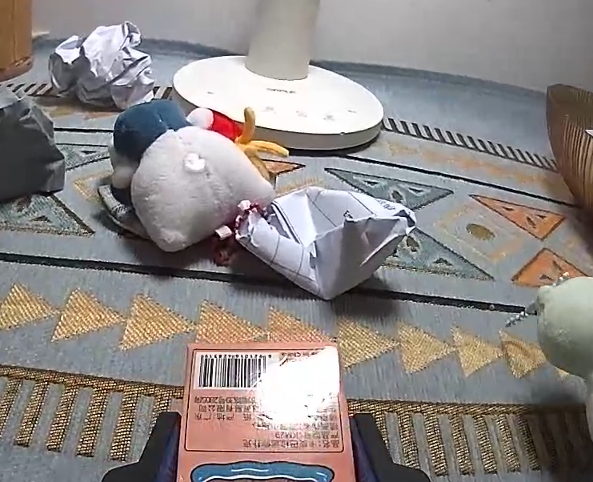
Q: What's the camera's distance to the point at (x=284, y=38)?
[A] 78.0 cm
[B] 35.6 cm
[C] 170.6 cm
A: [B]
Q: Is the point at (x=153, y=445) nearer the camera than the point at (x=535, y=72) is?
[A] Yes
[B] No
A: [A]
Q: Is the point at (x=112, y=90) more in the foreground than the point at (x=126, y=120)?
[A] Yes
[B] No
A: [B]
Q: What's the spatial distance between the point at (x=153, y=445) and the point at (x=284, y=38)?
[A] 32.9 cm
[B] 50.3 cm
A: [A]
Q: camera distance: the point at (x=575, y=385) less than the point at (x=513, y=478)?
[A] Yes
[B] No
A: [B]
